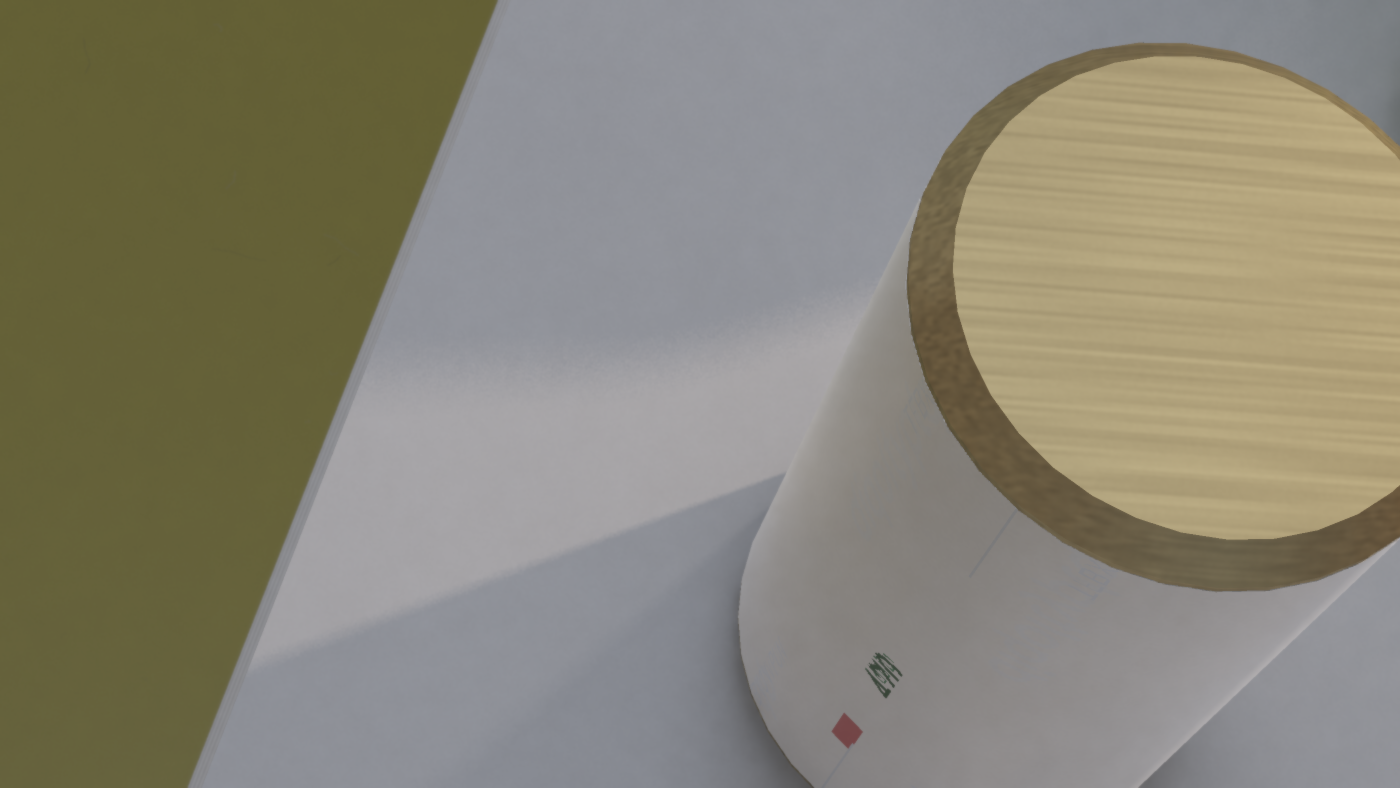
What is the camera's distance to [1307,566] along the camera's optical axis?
318 millimetres

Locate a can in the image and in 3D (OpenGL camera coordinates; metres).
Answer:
(1090, 433), at (0.041, -0.004, -0.317)

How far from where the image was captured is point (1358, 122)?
1.108 ft

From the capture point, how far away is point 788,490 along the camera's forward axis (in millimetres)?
395

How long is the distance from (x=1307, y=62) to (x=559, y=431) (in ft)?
0.460

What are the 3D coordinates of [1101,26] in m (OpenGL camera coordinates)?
(0.065, 0.059, -0.483)

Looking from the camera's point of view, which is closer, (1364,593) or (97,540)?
(1364,593)

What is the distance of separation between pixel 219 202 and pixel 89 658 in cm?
19.7

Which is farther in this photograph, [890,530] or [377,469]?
[377,469]

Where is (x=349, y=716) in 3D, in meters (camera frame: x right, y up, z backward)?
(-0.049, -0.045, -0.419)

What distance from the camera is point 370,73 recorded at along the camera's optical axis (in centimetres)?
124.0

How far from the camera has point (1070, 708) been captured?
357 mm

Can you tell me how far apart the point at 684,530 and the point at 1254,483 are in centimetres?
13.5

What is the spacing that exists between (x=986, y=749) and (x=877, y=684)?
0.62 inches

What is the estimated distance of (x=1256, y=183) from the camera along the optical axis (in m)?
0.332

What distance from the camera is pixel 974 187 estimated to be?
0.327 metres

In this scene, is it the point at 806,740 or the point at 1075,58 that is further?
the point at 806,740

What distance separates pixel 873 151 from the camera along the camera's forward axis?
18.39 inches
